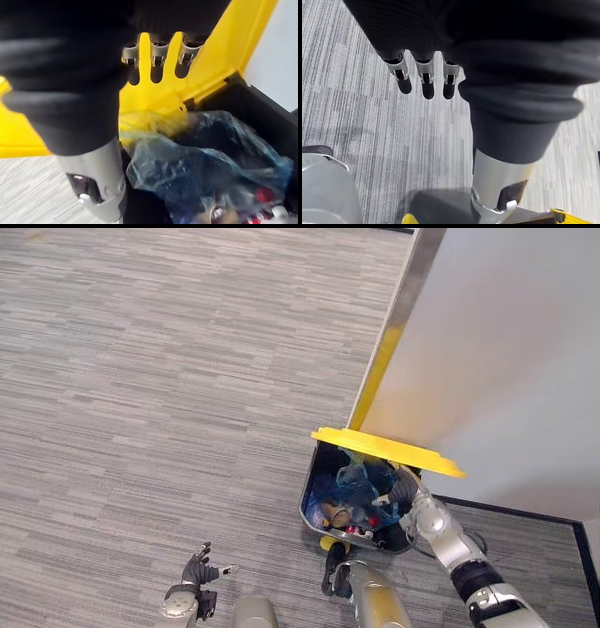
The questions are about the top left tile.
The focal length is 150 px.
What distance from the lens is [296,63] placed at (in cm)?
49.4

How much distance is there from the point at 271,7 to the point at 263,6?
1.4cm

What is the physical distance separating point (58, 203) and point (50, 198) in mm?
114

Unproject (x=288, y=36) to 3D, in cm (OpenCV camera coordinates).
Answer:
(37.4, -20.2, 42.9)

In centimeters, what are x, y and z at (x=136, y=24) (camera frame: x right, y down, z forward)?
(-0.5, -3.6, 6.4)

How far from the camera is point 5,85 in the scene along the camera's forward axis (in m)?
0.160

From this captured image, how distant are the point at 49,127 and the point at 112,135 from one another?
36mm

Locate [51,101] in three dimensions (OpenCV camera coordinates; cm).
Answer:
(-3.8, -0.4, 5.9)

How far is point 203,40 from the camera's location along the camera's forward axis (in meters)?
0.112

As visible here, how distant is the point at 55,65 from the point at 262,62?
1.796 feet

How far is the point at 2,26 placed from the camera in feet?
0.131

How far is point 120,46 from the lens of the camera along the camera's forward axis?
6.3 cm

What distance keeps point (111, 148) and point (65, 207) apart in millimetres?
1069

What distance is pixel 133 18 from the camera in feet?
0.203

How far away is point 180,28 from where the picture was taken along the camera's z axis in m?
0.073

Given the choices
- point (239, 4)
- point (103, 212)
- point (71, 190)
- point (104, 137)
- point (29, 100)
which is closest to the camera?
point (29, 100)

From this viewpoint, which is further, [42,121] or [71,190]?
[71,190]

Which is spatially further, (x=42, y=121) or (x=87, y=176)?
(x=87, y=176)

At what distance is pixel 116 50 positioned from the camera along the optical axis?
6.3 centimetres

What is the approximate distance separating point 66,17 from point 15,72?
0.024 meters

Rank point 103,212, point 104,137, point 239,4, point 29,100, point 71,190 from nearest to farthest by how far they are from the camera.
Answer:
point 29,100 < point 104,137 < point 103,212 < point 239,4 < point 71,190

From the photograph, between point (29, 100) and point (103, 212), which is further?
point (103, 212)

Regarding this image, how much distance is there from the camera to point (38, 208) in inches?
39.79
